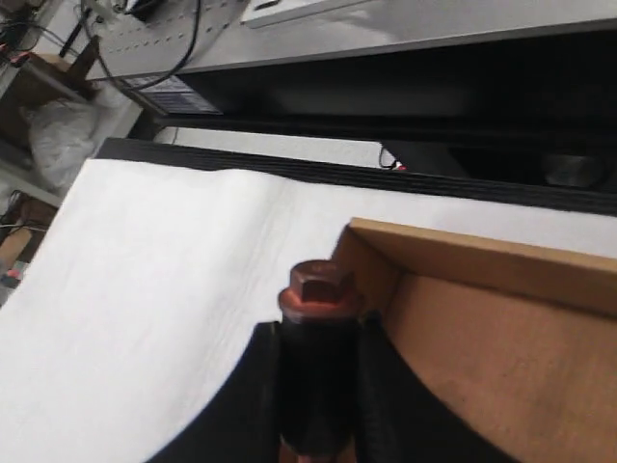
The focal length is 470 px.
Pixel (359,327) appears at a camera distance of 4.1 inches.
A straight line from the sleeved bolt near (316,288) to pixel (70,74) would be 109.9 inches long.
The Euclidean distance from pixel (333,412) to pixel (155,185) measures 15.6 inches.
